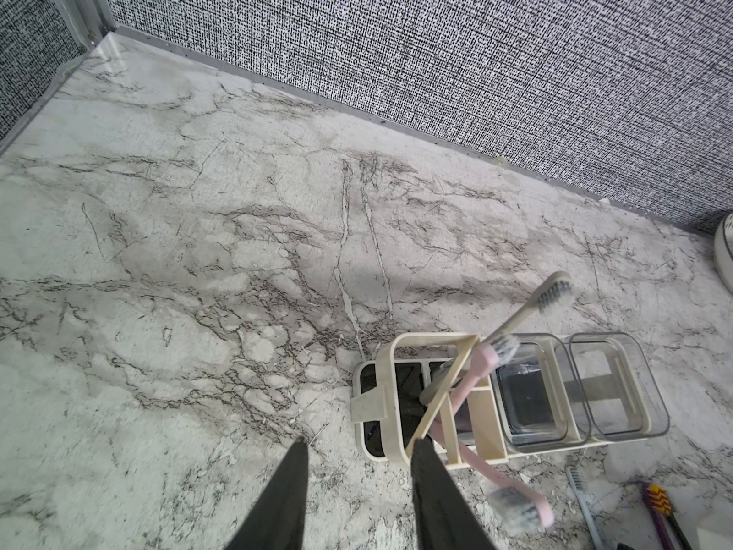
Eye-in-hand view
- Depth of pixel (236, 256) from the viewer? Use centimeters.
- About 31.3 centimeters.
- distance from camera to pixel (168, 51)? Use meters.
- About 0.421 meters.
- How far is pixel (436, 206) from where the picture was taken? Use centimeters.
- About 41.6 centimeters.
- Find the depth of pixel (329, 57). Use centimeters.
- About 43.4 centimeters.
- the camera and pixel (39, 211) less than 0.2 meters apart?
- Nope.
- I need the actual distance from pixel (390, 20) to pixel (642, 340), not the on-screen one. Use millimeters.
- About 508 millimeters.
